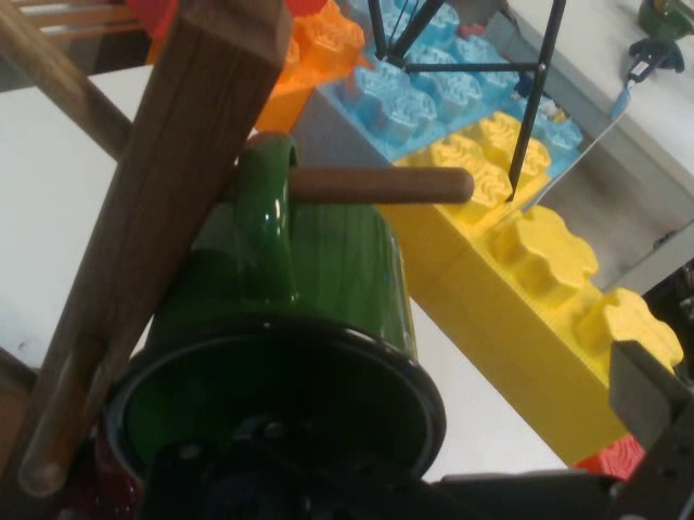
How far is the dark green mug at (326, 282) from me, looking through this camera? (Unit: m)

The camera is 0.171 meters from the dark green mug at (326, 282).

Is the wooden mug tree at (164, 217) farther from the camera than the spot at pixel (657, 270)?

no

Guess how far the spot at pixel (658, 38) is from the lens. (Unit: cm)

The depth is 138.6 centimeters.

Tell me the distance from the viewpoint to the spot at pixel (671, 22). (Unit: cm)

148.9 centimeters or so.

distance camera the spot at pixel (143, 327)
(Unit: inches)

It's 7.6 inches away.

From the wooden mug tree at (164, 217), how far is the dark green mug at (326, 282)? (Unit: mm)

It's about 44 millimeters.

